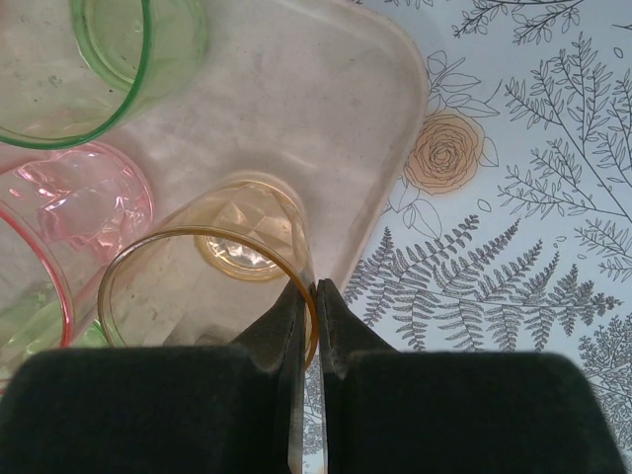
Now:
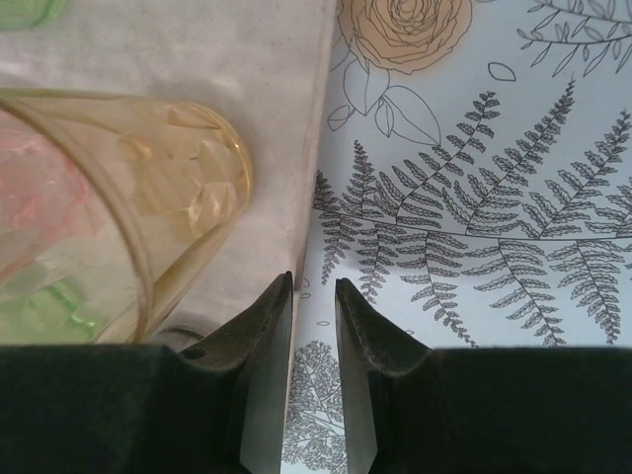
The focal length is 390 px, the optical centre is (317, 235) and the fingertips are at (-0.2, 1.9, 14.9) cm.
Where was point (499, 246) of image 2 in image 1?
[459, 303]
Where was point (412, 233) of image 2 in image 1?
[407, 289]
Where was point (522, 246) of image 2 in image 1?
[472, 305]
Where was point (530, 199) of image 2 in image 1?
[483, 279]
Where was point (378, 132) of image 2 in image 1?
[403, 224]
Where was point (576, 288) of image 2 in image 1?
[496, 332]
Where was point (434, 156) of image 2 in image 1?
[434, 245]
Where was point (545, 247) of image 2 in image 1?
[485, 307]
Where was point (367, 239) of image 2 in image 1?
[377, 289]
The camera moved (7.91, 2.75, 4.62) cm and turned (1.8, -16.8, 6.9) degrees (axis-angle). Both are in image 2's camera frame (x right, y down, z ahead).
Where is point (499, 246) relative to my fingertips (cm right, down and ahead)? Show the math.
Same point in image 1: (459, 303)
Lens distortion: small
Without the rotation = (459, 303) rotated by (-1.8, 16.8, -6.9) degrees = (620, 300)
Disparity in x = 620 - 499 = 121 px
Pixels from centre = 620 - 317 = 303 px
Depth = (focal length * move right - pixels from centre * move ahead) / disparity = (390 * 7.91 - 303 * 4.62) / 121 = (3084.9 - 1399.86) / 121 = 1685.04 / 121 = 13.9 cm
Right of the camera = (x - centre x) * depth / focal length = (499 - 317) * 13.9 / 390 = 6.5 cm
Down from the camera = (y - centre y) * depth / focal length = (246 - 235) * 13.9 / 390 = 0.4 cm
Offset = (right, down, depth) - fingertips = (6.5, 0.4, 13.9) - (-0.2, 1.9, 14.9) = (6.7, -1.5, -1.0) cm
Between the fingers? no
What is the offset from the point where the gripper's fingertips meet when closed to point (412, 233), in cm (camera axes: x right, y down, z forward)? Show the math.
Same point in image 1: (407, 289)
Lens distortion: small
Without the rotation = (407, 289) rotated by (-1.8, 16.8, -6.9) degrees = (549, 289)
Disparity in x = 549 - 412 = 137 px
Pixels from centre = 549 - 317 = 232 px
Depth = (focal length * move right - pixels from centre * move ahead) / disparity = (390 * 7.91 - 232 * 4.62) / 137 = (3084.9 - 1071.84) / 137 = 2013.06 / 137 = 14.7 cm
Right of the camera = (x - centre x) * depth / focal length = (412 - 317) * 14.7 / 390 = 3.6 cm
Down from the camera = (y - centre y) * depth / focal length = (233 - 235) * 14.7 / 390 = -0.1 cm
Offset = (right, down, depth) - fingertips = (3.6, -0.1, 14.7) - (-0.2, 1.9, 14.9) = (3.8, -2.0, -0.2) cm
Between the fingers? maybe
